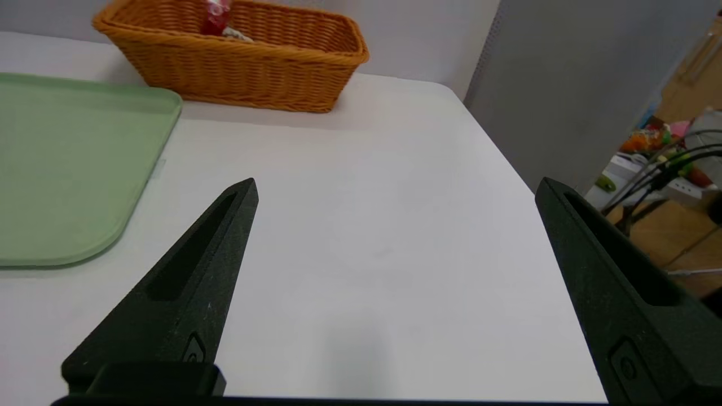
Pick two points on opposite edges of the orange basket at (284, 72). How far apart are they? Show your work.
Real size ≈ 25.5 cm
Edges: (109, 38), (358, 65)
Size in the image = sqrt((358 - 109)^2 + (65 - 38)^2) = 250 px
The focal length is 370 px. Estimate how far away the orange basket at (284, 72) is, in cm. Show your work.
Depth = focal length * real size / size in the image = 370 * 25.5 / 250 = 37.7 cm
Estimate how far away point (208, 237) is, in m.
0.091
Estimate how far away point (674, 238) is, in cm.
177.6
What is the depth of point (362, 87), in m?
0.567
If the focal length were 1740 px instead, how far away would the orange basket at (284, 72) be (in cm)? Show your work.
Depth = focal length * real size / size in the image = 1740 * 25.5 / 250 = 177.5 cm
